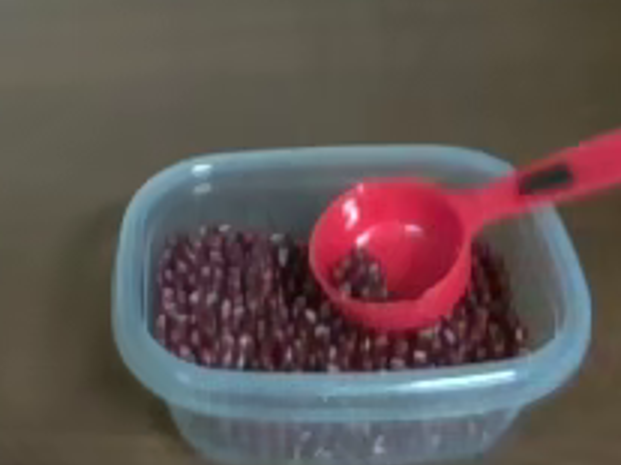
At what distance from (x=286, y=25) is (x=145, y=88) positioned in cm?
10.3

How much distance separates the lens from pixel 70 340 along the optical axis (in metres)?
0.414

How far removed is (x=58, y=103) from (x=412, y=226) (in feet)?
0.782

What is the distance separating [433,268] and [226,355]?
91 mm

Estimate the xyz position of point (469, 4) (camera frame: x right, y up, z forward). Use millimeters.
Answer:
(97, 142, 612)

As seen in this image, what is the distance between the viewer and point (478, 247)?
0.401 metres

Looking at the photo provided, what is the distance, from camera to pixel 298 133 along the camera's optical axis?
20.37 inches

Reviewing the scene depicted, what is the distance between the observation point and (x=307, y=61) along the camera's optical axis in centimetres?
56.6

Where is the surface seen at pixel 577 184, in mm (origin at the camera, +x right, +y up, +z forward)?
(96, 18, 369)

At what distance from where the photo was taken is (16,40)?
576mm

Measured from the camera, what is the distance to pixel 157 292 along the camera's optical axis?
360 mm

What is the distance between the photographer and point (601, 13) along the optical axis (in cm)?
60.8

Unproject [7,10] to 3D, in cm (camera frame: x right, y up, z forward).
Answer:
(-19.5, 14.3, 60.1)

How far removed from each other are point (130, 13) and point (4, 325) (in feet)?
0.842

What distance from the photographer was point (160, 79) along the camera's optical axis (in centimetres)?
55.1

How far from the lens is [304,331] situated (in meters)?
0.368

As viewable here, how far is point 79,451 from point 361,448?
4.28 inches

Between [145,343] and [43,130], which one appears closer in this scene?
[145,343]

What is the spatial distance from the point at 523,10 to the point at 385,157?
10.35 inches
